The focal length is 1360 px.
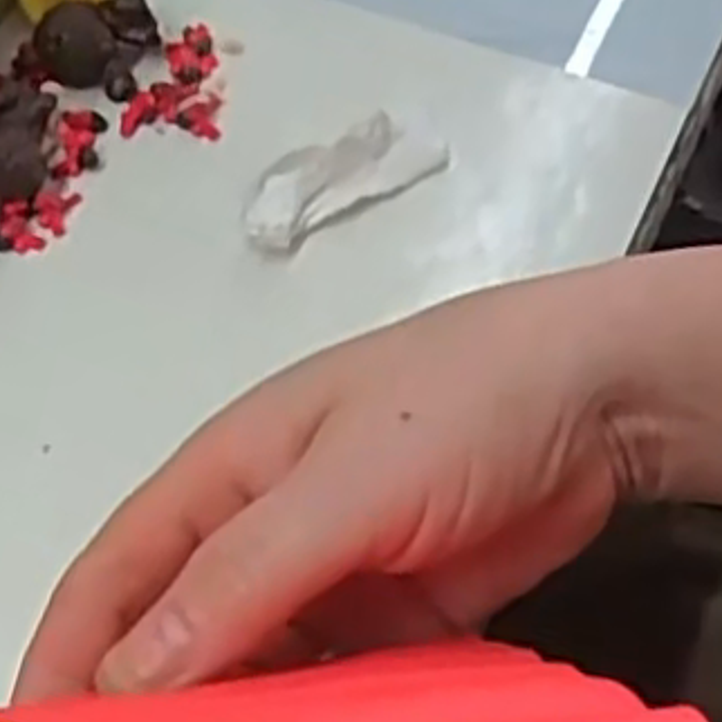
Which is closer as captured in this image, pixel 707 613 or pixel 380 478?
pixel 380 478

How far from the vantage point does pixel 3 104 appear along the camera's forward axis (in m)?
0.399

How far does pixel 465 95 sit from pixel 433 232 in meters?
0.048

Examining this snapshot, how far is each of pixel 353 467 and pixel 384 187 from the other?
0.157 m

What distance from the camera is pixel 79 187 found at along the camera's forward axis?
408 millimetres

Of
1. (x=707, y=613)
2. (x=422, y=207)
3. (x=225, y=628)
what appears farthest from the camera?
(x=707, y=613)

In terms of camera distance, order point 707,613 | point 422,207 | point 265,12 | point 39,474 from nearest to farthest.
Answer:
point 39,474
point 422,207
point 265,12
point 707,613

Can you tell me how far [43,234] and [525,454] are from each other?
19.0 centimetres

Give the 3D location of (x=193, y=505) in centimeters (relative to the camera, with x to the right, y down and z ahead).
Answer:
(-3.4, 2.9, 28.1)

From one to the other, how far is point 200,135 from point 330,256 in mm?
63

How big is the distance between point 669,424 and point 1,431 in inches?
7.04

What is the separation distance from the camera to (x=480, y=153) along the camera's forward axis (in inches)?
15.97

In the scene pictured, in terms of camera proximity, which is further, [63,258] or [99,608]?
[63,258]

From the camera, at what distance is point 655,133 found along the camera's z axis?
412mm

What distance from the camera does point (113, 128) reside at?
1.380 ft

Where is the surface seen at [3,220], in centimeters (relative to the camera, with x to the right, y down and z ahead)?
(-10.4, -4.1, 39.4)

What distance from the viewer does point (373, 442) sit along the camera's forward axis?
26.3 cm

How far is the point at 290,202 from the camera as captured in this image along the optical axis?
392 mm

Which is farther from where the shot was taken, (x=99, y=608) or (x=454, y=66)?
(x=454, y=66)

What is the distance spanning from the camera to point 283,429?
27.7cm

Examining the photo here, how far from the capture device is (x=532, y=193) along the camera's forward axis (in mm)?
401

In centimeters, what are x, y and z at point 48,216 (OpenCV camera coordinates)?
(-9.2, -4.3, 40.1)

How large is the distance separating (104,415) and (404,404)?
127 millimetres
